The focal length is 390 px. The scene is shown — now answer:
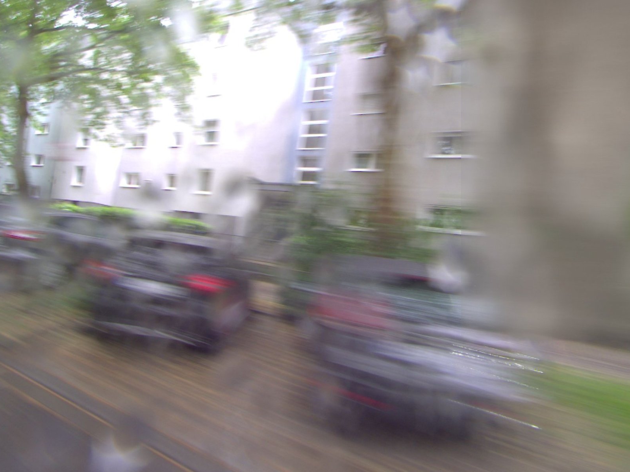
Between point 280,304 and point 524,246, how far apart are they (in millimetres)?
9859

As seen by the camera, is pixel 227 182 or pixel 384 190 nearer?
pixel 384 190

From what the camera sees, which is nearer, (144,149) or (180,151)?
(180,151)

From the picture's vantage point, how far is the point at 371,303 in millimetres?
2938

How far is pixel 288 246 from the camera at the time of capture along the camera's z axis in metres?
17.4

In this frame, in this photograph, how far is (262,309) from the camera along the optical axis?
8.44 m

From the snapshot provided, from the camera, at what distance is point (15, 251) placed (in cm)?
661

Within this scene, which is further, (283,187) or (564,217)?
(283,187)

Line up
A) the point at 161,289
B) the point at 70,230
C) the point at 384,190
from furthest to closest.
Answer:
the point at 70,230 → the point at 384,190 → the point at 161,289

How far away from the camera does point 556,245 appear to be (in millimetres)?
13630

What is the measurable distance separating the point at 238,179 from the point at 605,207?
15611 mm

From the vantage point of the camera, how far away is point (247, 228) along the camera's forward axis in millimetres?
21045

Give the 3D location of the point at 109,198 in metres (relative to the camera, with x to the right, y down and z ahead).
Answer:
(-15.01, -2.62, 27.67)

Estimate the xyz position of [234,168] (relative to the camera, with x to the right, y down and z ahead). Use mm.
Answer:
(-4375, -3498, 20880)

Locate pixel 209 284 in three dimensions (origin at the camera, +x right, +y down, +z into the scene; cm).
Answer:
(-123, 54, 446)

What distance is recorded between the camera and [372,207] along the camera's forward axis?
23.7 feet

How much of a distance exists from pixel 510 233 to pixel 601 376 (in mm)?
8054

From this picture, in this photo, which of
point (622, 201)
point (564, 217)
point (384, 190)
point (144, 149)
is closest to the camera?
point (384, 190)

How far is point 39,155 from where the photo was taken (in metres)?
33.3

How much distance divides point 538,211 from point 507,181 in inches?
55.1

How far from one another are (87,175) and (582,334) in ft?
96.5

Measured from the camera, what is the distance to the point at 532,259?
13423mm

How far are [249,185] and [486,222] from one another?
11614mm
